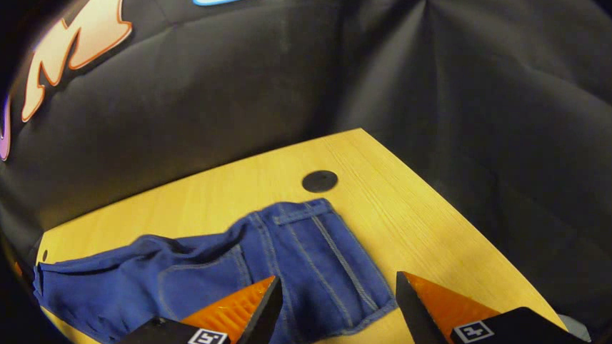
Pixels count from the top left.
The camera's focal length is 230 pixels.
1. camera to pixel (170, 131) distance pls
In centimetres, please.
36.9
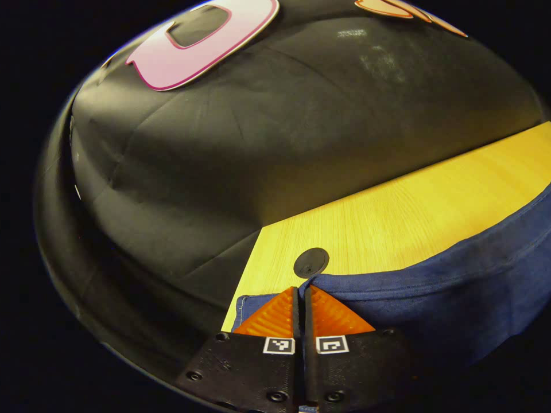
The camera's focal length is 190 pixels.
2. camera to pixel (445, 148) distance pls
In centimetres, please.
19.2
